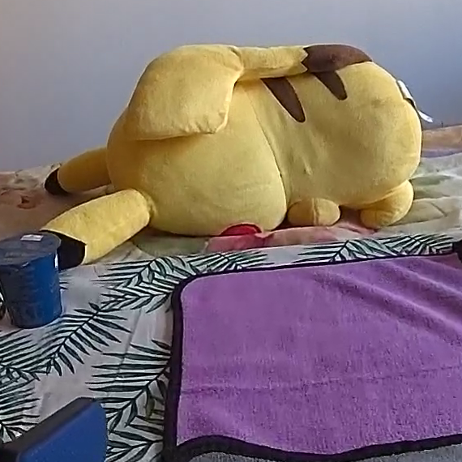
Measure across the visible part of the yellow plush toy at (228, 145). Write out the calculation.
True span ≈ 21.4 cm
Endpoints: (216, 45), (239, 224)
Span in pixels = √((239 − 216)² + (224 − 45)²) = 180 px
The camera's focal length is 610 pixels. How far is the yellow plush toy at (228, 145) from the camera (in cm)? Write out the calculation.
Distance from the camera = focal length × true span ÷ span in pixels = 610 × 21.4 ÷ 180 = 72.5 cm
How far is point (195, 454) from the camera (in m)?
0.303
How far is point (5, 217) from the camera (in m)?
0.751
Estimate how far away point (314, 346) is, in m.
0.449
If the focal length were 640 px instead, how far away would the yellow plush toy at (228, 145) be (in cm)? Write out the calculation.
Distance from the camera = focal length × true span ÷ span in pixels = 640 × 21.4 ÷ 180 = 76.1 cm
